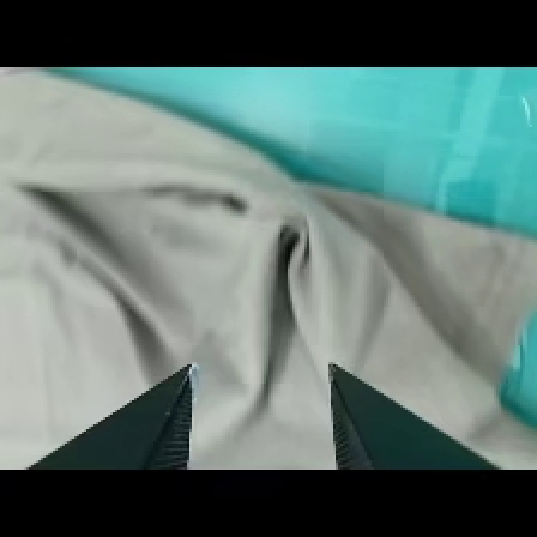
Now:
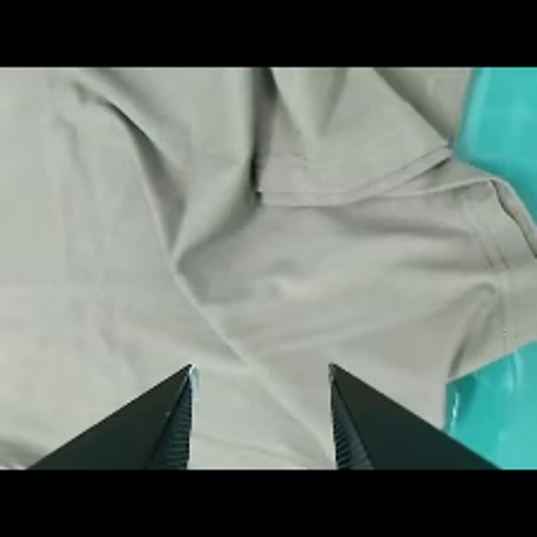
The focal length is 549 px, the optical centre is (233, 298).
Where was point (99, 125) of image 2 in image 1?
[94, 289]
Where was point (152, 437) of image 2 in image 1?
on the gripper
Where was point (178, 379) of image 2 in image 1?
on the gripper
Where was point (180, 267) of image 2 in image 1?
hidden
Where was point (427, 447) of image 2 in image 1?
on the gripper
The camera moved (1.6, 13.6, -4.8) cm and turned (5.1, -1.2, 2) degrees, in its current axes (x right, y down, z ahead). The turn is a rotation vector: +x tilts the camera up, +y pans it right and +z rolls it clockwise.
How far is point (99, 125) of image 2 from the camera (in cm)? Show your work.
Match in image 1: (94, 289)
Lens distortion: small
Without the rotation = (94, 289) rotated by (-5.1, 1.2, -2) degrees = (106, 343)
Parallax in y = 343 - 125 = 218 px
Pixels from centre = 343 - 298 = 45 px
Depth = (focal length × move down - pixels from centre × move ahead) / parallax = (549 × 13.6 - 45 × (-4.8)) / 218 = (7466.4 - (-216)) / 218 = 7682.4 / 218 = 35.2 cm
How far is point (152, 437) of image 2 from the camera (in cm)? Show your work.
Match in image 1: it moves with the camera, so can't triangulate
Estimated depth ≈ 12.1 cm
